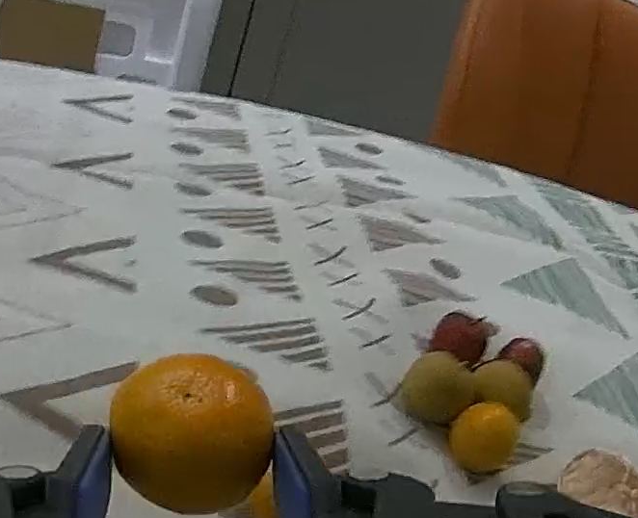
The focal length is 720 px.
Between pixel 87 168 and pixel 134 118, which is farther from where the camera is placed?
pixel 134 118

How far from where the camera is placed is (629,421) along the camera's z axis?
305mm

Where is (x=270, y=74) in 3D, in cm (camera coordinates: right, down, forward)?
(-11.1, -44.7, 170.1)

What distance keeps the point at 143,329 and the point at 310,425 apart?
0.227ft

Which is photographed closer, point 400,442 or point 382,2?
point 400,442

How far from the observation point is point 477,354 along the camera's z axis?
0.957 feet

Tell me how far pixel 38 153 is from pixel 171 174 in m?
0.070

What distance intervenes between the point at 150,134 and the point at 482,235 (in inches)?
7.89

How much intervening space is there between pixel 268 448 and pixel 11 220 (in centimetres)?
19.2

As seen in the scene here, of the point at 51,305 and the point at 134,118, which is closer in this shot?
the point at 51,305

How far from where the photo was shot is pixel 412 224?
1.302 ft

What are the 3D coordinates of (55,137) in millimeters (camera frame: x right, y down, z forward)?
(-140, -66, 362)

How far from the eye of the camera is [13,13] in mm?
1465

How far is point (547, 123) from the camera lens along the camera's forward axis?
0.791 m

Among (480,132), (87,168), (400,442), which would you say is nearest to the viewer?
(400,442)

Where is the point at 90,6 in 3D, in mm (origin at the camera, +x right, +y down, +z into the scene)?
(-507, -585, 1510)

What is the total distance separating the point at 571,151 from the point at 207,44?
1052 mm

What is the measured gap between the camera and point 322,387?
0.832 feet

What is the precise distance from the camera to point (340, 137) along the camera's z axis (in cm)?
48.2

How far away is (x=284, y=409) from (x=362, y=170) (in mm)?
233

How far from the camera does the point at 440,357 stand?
26.2 centimetres

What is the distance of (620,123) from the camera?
32.91 inches

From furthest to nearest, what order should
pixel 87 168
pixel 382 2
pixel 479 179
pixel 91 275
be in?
pixel 382 2 → pixel 479 179 → pixel 87 168 → pixel 91 275
